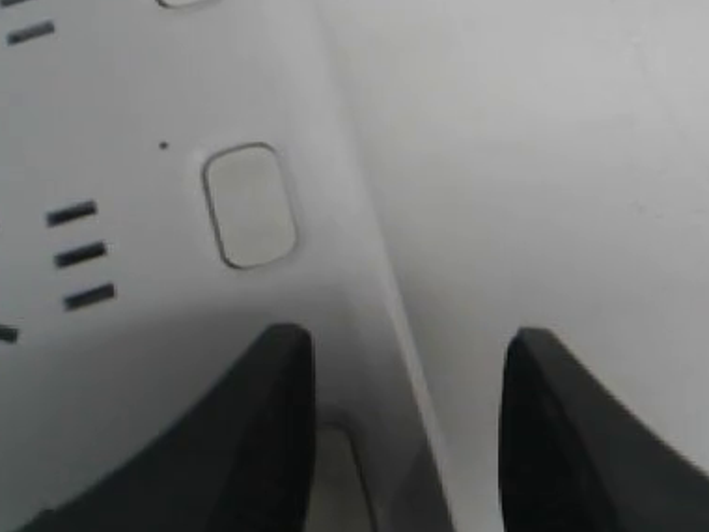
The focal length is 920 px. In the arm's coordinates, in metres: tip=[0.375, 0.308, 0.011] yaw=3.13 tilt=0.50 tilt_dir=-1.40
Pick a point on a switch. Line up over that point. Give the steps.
Switch: pixel (342, 497)
Where the gripper would land: (409, 441)
Offset right in the picture ≈ -0.008 m
Offset up in the picture ≈ -0.007 m
Picture right, in the arm's axes = (cos(yaw), sin(yaw)) = (cos(3.13), sin(3.13)) = (-1.000, 0.012)
Picture up, in the arm's axes = (-sin(yaw), cos(yaw)) = (-0.012, -1.000)
Move = offset right · picture right + offset up · picture up = -0.008 · (-1.000, 0.012) + (-0.007) · (-0.012, -1.000) = (0.008, 0.007) m
New position = tip + move = (0.375, 0.308) + (0.008, 0.007) = (0.383, 0.315) m
Length of the move = √(0.008² + 0.007²) = 0.011 m
Lined up already (within 0.02 m)? 0.011 < 0.02, so yes
